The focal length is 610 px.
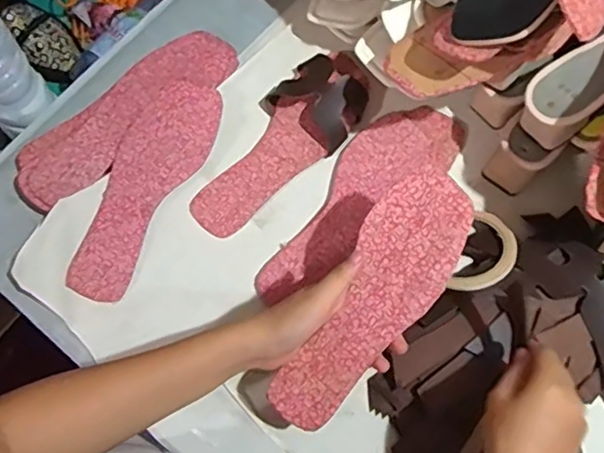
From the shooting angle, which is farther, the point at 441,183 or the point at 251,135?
the point at 251,135

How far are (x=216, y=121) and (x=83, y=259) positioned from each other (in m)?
0.195

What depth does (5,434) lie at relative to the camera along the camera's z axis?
15.51 inches

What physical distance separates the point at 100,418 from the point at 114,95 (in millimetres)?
360

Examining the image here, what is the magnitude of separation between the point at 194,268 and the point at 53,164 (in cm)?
18.3

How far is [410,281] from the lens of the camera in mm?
506

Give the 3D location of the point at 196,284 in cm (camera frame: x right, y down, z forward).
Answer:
(-10.6, 5.8, 60.7)

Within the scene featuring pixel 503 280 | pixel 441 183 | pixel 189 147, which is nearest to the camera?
pixel 441 183

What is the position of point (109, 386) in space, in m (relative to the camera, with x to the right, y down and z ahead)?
(-0.138, 0.115, 0.434)

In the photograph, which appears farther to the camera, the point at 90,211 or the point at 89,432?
the point at 90,211

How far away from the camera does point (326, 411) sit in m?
0.507

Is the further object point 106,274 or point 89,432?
point 106,274

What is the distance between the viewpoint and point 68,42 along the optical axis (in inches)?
33.21

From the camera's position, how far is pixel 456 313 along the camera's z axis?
55.9cm

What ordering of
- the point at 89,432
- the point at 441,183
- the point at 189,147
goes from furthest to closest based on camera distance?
1. the point at 189,147
2. the point at 441,183
3. the point at 89,432

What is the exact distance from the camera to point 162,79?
65.1cm

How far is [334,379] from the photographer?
50.7 cm

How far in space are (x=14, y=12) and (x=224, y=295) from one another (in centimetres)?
52.5

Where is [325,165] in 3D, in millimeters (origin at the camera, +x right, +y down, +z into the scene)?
(25, -65, 643)

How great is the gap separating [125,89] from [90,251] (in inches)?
7.13

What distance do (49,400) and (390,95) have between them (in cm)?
46.1

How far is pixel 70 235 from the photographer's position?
61.2 cm

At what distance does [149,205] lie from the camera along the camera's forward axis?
0.620 m
